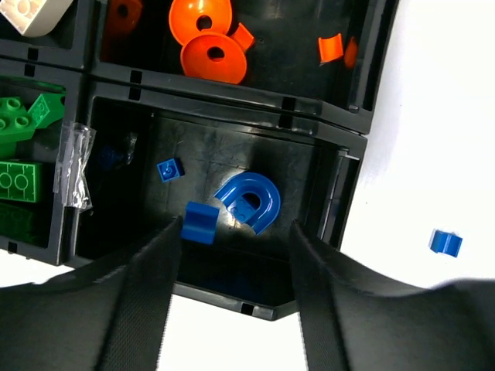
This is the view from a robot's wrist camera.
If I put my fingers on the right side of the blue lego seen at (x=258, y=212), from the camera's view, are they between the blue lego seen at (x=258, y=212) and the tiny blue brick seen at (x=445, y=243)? yes
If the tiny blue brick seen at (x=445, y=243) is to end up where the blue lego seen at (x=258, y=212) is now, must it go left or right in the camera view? left
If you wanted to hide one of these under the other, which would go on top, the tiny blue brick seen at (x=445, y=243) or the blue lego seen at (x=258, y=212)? the blue lego
